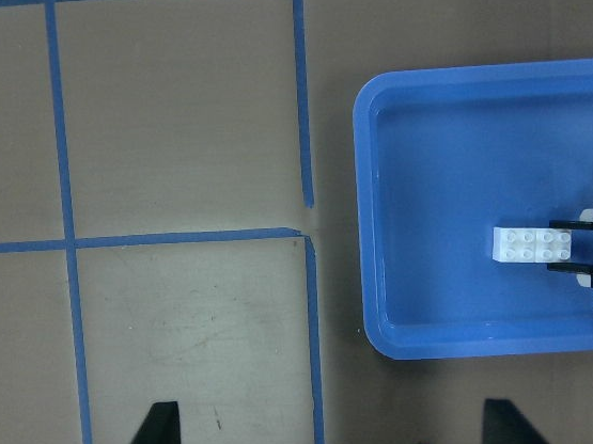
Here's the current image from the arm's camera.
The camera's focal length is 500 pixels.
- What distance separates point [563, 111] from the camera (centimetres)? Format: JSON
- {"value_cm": 47.5}
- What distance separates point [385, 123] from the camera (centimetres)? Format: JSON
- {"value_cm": 48.0}
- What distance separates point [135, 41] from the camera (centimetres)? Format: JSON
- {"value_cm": 48.5}
